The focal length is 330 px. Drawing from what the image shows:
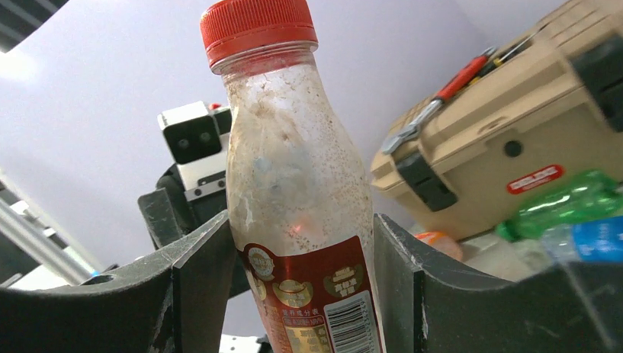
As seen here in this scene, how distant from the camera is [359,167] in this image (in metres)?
0.123

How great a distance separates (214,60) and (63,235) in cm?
81.4

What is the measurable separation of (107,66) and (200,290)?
0.764m

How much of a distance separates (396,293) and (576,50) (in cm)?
42.7

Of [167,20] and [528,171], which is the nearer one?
[528,171]

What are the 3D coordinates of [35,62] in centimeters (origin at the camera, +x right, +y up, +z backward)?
(-56.3, 23.2, -68.5)

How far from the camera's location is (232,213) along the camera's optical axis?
0.121 m

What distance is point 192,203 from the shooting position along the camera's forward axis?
27.4 centimetres

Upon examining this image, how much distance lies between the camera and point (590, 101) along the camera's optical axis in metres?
0.373

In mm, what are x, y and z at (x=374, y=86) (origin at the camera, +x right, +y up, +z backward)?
(142, 205, -748)

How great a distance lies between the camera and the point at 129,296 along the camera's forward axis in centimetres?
6.4

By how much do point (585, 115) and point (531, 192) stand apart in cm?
13.4

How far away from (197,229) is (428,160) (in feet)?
1.449

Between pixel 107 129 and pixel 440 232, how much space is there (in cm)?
69.9

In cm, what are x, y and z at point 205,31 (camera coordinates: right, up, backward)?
(-3.5, 4.8, -11.0)

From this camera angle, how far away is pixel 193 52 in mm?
713

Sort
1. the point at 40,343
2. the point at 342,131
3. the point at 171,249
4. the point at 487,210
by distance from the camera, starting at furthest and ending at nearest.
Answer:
the point at 487,210
the point at 342,131
the point at 171,249
the point at 40,343

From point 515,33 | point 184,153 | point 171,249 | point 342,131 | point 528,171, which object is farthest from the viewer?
point 515,33

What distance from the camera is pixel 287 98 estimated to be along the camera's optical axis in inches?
4.36

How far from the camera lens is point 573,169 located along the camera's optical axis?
446mm

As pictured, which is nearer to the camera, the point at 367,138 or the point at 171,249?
the point at 171,249

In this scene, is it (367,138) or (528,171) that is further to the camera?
(367,138)

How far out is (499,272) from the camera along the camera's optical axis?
47.7 cm
